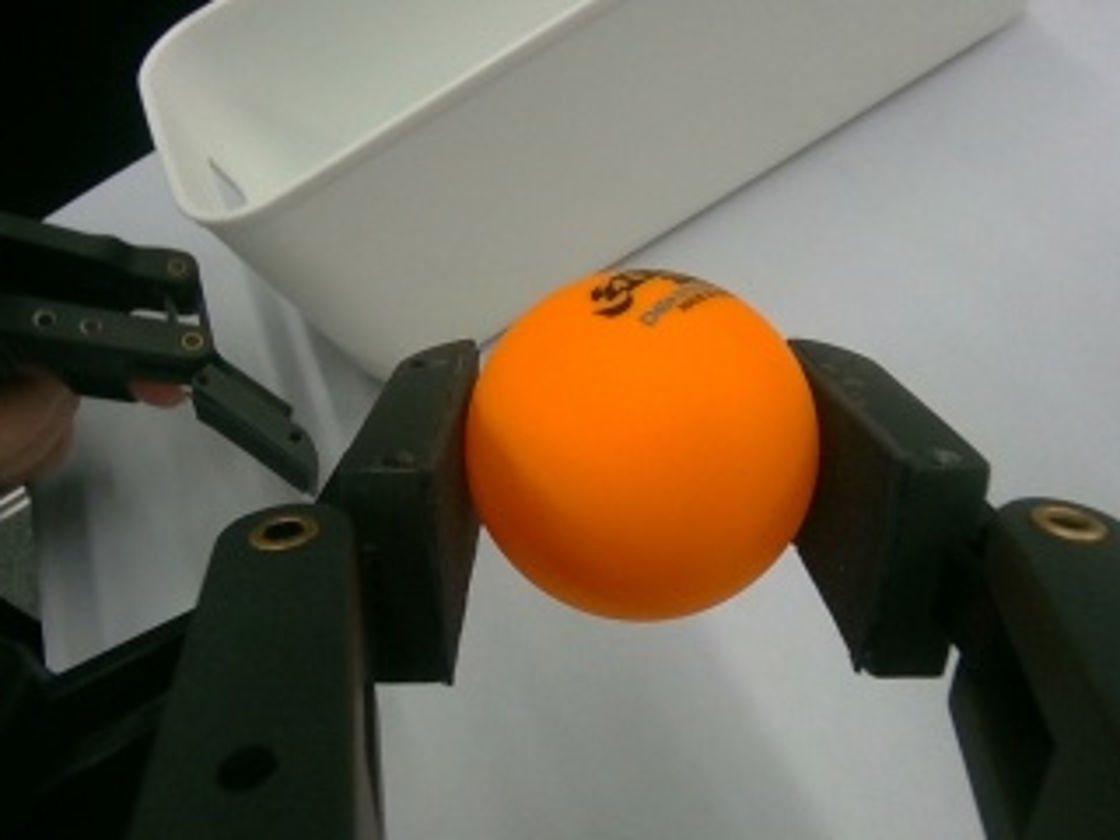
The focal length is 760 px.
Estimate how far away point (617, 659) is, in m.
0.199
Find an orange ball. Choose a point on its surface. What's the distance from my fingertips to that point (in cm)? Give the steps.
Where the fingertips would meet: pixel (636, 463), depth ≈ 11.2 cm
Orange ball: pixel (642, 439), depth ≈ 8.1 cm
Ahead = object depth - fingertip depth = 8.1 - 11.2 = -3.1 cm
Right of the fingertips ≈ -0.2 cm
Down from the fingertips ≈ -0.4 cm
Total distance = √(ahead² + right² + down²) = √((-3.1)² + (-0.2)² + (-0.4)²) = 3.1 cm
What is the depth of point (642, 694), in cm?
19.4
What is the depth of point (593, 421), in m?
0.082
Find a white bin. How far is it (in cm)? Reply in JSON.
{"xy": [432, 152], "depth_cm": 18.9}
